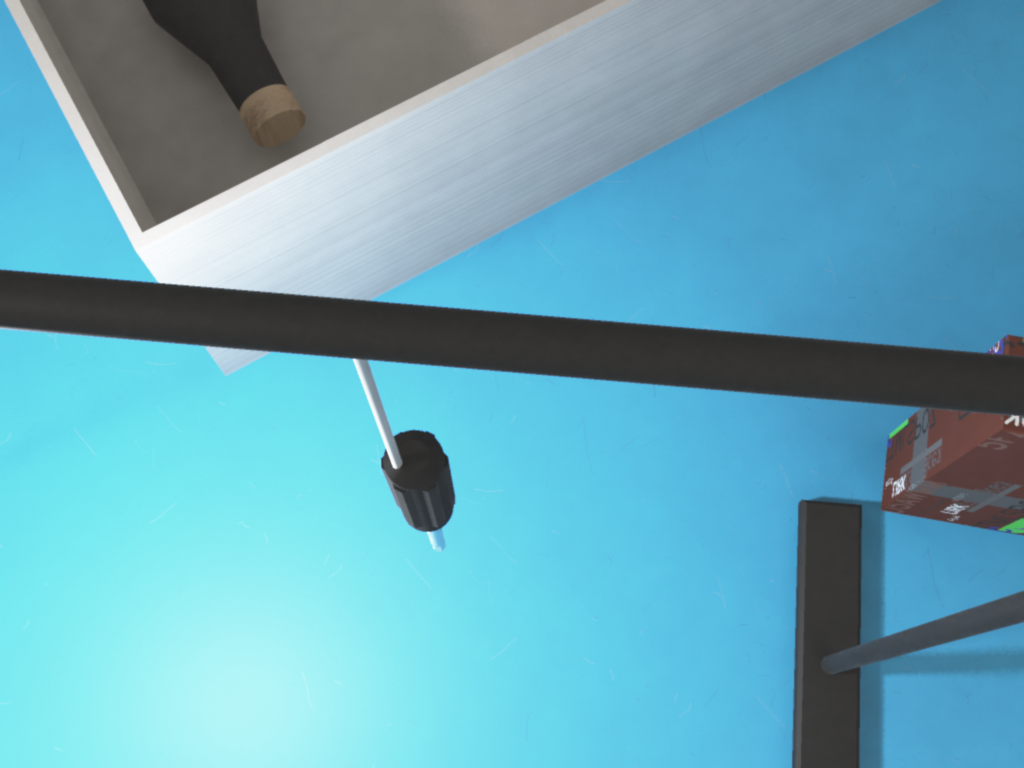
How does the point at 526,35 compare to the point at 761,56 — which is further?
the point at 526,35

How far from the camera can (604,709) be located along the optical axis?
2.030 feet

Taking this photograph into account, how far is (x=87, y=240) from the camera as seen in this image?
0.69 metres

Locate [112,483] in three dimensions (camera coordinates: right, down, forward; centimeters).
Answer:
(-20.3, 5.1, 64.9)

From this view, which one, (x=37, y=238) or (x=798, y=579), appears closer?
(x=798, y=579)

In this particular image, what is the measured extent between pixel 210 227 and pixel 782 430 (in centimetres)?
31.0

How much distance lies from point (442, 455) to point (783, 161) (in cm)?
47.8

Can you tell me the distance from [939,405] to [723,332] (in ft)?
0.11

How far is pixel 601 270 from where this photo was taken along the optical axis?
0.68 metres

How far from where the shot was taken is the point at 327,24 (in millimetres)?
722

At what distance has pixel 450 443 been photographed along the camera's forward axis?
25.82 inches

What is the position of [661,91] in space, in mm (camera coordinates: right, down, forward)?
(74, -146, 636)

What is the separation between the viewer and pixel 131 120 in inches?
27.70

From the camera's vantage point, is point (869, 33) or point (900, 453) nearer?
point (900, 453)

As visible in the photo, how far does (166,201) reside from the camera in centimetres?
69.0

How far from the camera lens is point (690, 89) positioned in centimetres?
65.3

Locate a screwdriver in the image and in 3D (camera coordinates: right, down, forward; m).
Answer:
(422, 483), at (-0.019, 0.021, 0.272)

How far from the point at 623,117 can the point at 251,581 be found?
0.30 m
